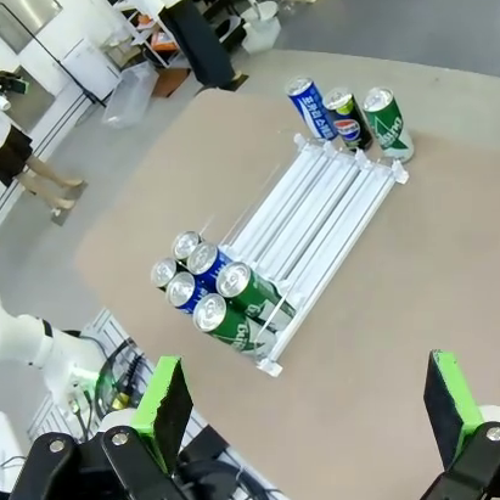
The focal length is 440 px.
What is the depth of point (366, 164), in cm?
73.8
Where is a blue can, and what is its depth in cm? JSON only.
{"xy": [207, 260], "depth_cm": 59.5}
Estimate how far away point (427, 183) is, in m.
0.682
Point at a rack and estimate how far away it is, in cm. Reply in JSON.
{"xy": [312, 218], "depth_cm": 73.7}
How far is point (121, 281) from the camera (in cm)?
88.5
